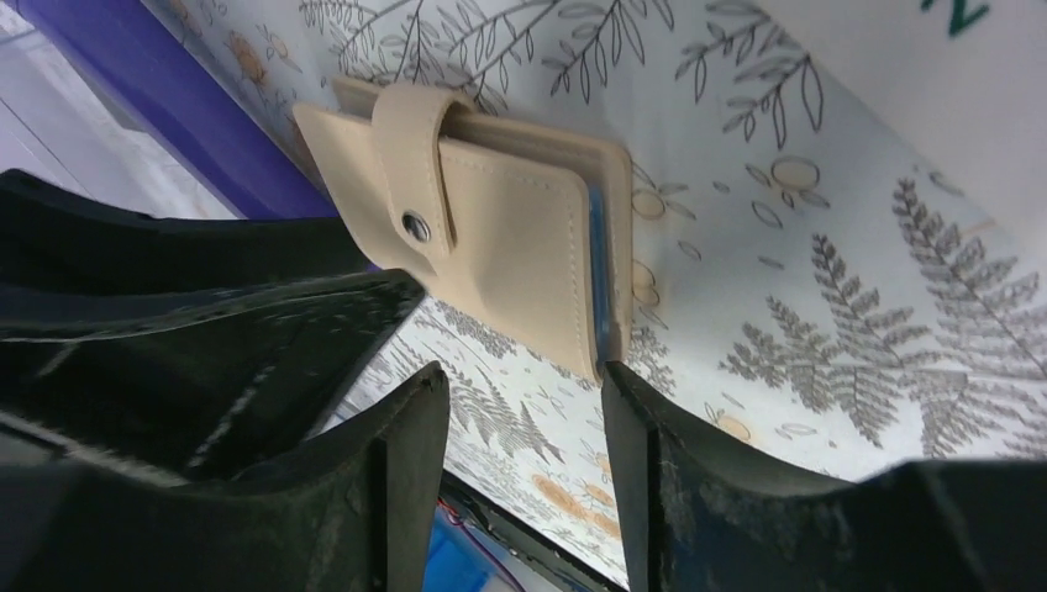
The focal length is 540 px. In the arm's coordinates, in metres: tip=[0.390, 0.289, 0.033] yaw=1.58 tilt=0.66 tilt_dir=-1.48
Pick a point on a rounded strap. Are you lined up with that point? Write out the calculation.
Rounded strap: pixel (412, 105)
Going straight down, the gripper lands at: (545, 345)
Offset right in the image ≈ -0.044 m
Offset up in the image ≈ 0.057 m
Image right, in the arm's axes = (cos(yaw), sin(yaw)) = (cos(1.58), sin(1.58)) = (-0.009, 1.000)
Image up, in the arm's axes = (-sin(yaw), cos(yaw)) = (-1.000, -0.009)
Move = offset right × image right + offset up × image up = -0.044 × (-0.009, 1.000) + 0.057 × (-1.000, -0.009) = (-0.057, -0.045) m
New position = tip + move = (0.390, 0.289) + (-0.057, -0.045) = (0.333, 0.244) m
Length of the move = √((-0.057)² + (-0.045)²) = 0.073 m
Lined up (within 0.02 m)? 0.073 ≥ 0.02, so no
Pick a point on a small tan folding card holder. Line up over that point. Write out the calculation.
Small tan folding card holder: pixel (474, 191)
Going straight down, the gripper lands at: (545, 345)
Offset right in the image ≈ -0.024 m
Offset up in the image ≈ 0.043 m
Image right, in the arm's axes = (cos(yaw), sin(yaw)) = (cos(1.58), sin(1.58)) = (-0.009, 1.000)
Image up, in the arm's axes = (-sin(yaw), cos(yaw)) = (-1.000, -0.009)
Move = offset right × image right + offset up × image up = -0.024 × (-0.009, 1.000) + 0.043 × (-1.000, -0.009) = (-0.043, -0.024) m
New position = tip + move = (0.390, 0.289) + (-0.043, -0.024) = (0.347, 0.265) m
Length of the move = √((-0.043)² + (-0.024)²) = 0.049 m
Lined up before moving (within 0.02 m)? 0.049 ≥ 0.02, so no
